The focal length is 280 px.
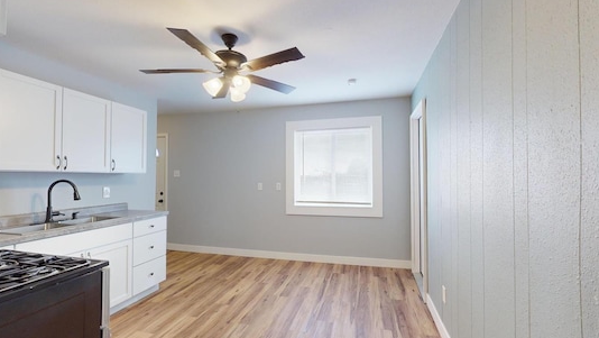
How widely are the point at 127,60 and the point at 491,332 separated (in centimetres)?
329

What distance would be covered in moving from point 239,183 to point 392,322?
2985 mm

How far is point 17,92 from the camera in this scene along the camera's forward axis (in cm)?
211

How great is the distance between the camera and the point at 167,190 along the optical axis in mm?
4895

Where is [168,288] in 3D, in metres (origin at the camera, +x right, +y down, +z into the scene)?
(-1.48, 1.34, 3.19)

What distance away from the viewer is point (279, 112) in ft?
14.5

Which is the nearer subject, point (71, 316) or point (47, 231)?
point (71, 316)

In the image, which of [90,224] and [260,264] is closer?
[90,224]

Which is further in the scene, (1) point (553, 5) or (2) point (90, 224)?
(2) point (90, 224)

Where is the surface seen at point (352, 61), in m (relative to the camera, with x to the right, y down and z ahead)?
(0.49, -1.00, 2.63)

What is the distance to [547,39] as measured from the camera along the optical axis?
35.6 inches

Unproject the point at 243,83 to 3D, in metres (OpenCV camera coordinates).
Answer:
(-0.41, -0.64, 2.11)

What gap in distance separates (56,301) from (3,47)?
2447mm

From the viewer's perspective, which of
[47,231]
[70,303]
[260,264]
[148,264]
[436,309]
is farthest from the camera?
[260,264]

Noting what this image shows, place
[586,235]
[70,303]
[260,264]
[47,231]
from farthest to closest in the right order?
[260,264] → [47,231] → [70,303] → [586,235]

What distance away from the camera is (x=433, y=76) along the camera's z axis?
2443 millimetres

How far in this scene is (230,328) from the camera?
2346 mm

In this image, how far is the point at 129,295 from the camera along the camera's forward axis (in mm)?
2655

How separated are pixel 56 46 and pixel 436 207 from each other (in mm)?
3436

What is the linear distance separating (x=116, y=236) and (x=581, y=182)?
9.99 feet

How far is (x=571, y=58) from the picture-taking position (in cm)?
80

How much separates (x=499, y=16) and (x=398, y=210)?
2.99 metres

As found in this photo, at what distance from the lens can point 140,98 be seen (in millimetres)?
3609
